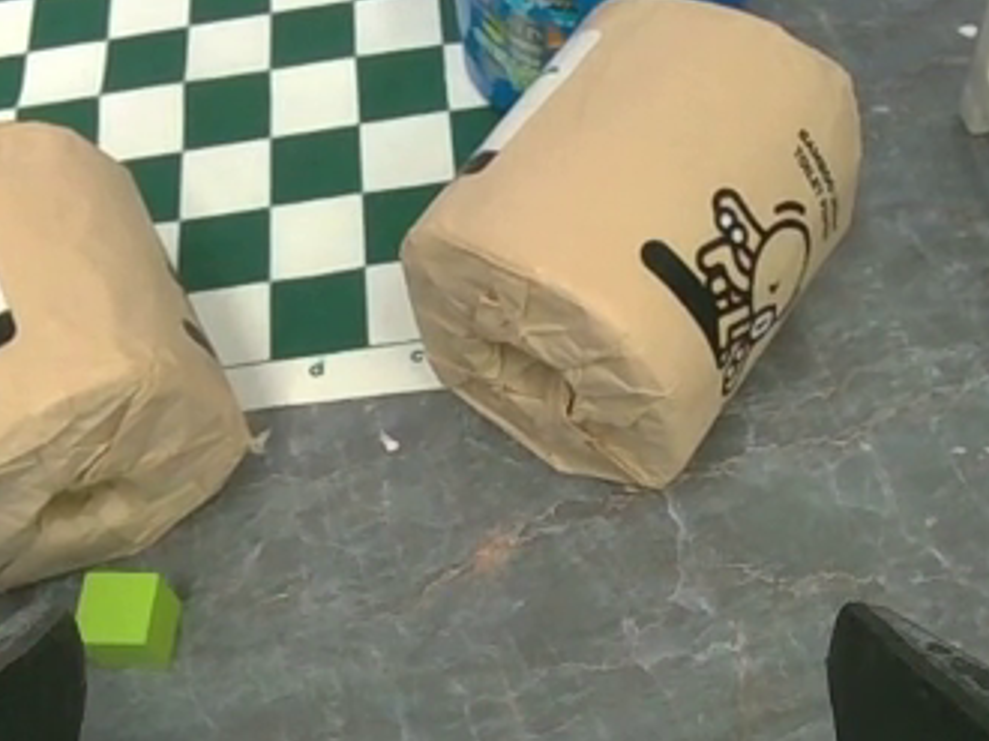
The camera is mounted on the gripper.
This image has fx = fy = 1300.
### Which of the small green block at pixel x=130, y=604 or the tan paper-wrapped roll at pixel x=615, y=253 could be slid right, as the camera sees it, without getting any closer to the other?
The tan paper-wrapped roll

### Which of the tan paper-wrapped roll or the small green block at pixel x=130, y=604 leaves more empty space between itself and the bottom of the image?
The tan paper-wrapped roll

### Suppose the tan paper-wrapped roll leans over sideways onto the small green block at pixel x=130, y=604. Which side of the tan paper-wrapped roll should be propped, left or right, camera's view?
Left

